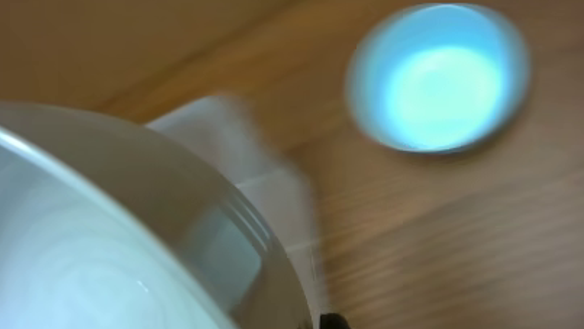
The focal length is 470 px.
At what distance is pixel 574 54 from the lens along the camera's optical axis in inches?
13.72

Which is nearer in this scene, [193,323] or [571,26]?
[193,323]

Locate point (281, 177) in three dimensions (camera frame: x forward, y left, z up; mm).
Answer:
(444, 9, -12)

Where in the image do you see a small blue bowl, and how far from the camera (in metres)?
[439, 76], 0.393 metres

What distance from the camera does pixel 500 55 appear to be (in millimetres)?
351

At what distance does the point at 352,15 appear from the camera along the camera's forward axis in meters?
0.459

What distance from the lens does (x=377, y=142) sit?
40.9cm

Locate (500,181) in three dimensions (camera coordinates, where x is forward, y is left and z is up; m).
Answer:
(0.350, -0.158, -0.013)

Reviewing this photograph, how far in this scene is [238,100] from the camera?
50.2 cm

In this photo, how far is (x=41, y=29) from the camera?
0.471m

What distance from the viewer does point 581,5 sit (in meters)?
0.355

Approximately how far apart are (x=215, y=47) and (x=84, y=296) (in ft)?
1.495

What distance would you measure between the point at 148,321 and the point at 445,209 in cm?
29.6

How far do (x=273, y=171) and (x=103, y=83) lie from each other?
260 mm

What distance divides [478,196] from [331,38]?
211mm

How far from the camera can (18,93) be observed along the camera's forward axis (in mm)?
558

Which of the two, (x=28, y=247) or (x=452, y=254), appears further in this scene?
(x=452, y=254)

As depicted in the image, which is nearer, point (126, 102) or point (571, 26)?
point (571, 26)
